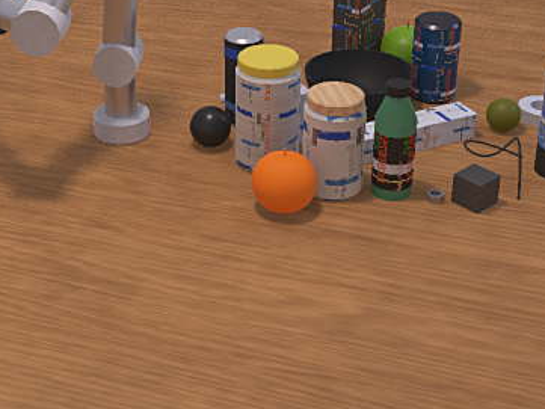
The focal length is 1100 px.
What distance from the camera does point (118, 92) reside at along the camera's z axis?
1.47 m

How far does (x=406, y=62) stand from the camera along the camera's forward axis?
1608 millimetres

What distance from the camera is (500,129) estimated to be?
1.54 m

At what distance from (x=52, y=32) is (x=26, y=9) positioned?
0.130 ft

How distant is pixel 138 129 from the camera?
1.50 meters

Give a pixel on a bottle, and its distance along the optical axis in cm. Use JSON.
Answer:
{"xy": [394, 144], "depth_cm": 135.0}

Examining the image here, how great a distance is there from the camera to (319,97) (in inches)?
52.61

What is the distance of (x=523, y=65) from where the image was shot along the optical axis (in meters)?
1.74

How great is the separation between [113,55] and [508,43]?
706 mm

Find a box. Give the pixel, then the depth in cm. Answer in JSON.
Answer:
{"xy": [360, 5], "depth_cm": 162.7}

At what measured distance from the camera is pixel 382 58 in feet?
5.38

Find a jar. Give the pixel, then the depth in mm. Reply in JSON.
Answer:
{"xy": [335, 138], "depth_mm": 1337}

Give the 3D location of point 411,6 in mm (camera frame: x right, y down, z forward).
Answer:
(244, -348, 1952)

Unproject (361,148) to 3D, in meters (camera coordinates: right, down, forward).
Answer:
(0.108, -0.069, 1.367)

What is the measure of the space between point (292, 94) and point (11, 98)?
475mm

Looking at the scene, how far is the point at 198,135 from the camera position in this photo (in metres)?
1.47
